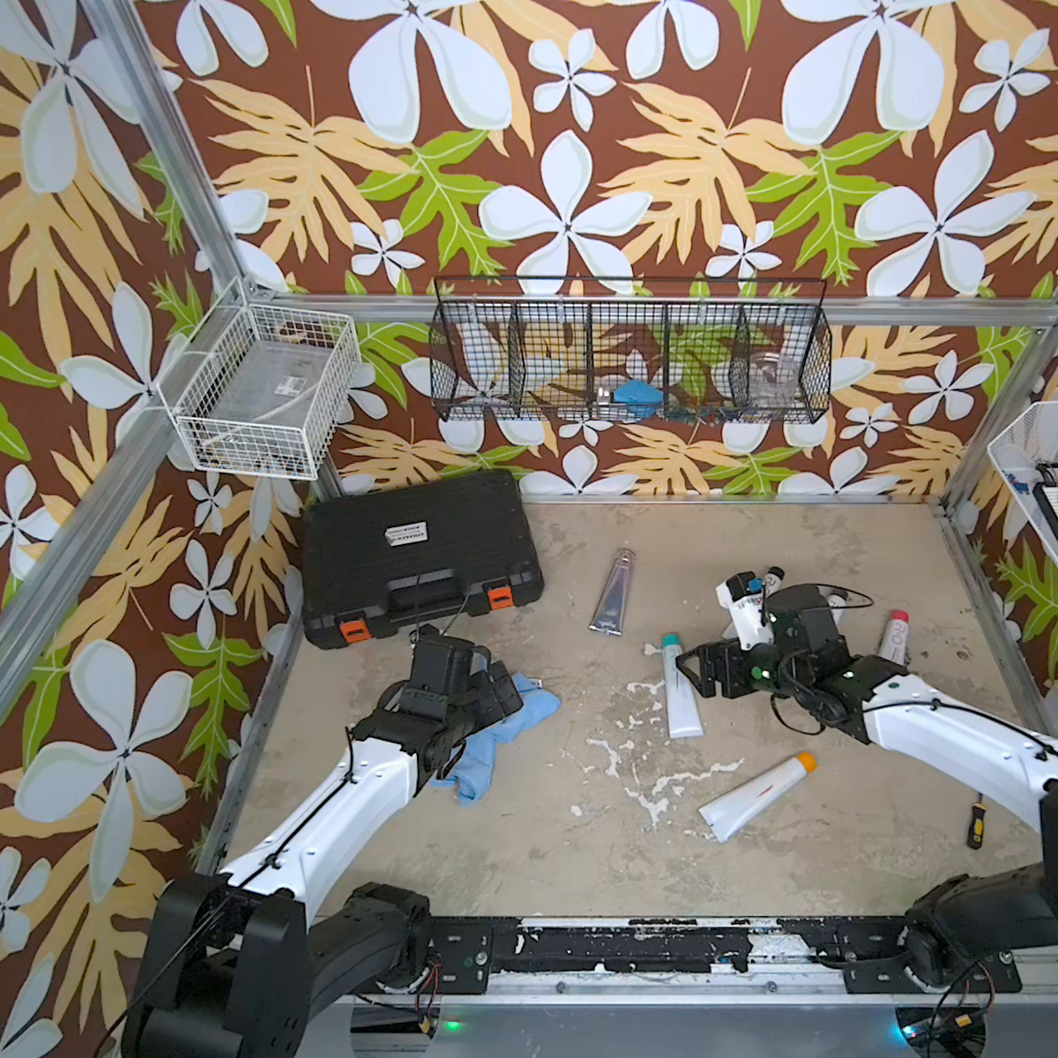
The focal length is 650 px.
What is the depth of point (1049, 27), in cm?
71.6
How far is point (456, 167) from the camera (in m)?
0.819
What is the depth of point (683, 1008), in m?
0.727
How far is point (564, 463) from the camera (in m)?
1.219
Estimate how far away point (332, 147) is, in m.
0.798
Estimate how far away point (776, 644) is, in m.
0.712
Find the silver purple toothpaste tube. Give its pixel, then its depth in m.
(607, 619), 1.057 m
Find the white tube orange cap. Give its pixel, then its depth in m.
(726, 811), 0.857 m
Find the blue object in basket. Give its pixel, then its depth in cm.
(643, 398), 96.0 cm
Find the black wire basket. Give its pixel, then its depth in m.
(571, 348), 1.004 m
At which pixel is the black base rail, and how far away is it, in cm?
(868, 954), 75.7 cm
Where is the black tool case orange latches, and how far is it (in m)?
(400, 555), 1.044 m
